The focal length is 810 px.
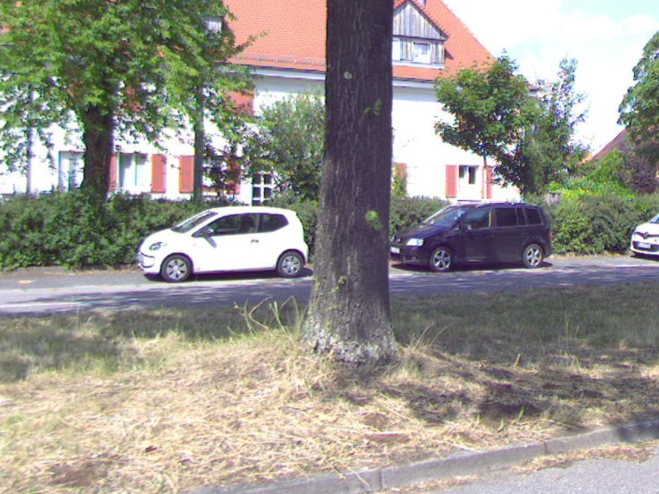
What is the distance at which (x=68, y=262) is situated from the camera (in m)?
18.8

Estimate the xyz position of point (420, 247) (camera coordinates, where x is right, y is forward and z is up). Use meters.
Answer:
(2.21, 19.39, -0.01)

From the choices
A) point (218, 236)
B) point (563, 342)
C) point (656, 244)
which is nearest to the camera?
point (563, 342)

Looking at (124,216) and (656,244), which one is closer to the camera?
(124,216)

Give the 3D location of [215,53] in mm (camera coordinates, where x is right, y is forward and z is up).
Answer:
(-2762, 20453, 4632)

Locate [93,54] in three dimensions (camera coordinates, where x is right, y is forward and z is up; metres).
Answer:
(-5.28, 19.18, 4.24)

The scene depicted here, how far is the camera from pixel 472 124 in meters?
23.0

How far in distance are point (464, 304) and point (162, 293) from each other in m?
6.69

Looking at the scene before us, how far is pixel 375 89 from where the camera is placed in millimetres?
5274

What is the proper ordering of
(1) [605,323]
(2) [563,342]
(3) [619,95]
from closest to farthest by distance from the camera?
(2) [563,342] < (1) [605,323] < (3) [619,95]

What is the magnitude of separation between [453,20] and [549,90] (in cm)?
1391

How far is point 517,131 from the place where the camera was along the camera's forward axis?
2481cm

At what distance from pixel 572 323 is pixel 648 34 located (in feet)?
93.2

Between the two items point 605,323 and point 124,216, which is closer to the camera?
point 605,323

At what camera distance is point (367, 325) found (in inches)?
210

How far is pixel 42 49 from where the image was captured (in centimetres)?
1772

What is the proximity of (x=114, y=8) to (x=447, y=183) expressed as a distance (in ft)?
59.3

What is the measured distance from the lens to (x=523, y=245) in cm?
2033

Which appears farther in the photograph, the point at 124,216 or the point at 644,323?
the point at 124,216

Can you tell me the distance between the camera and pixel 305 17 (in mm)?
34144

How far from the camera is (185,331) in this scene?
822 cm

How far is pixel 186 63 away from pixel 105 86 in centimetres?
194

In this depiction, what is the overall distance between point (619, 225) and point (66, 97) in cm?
1588
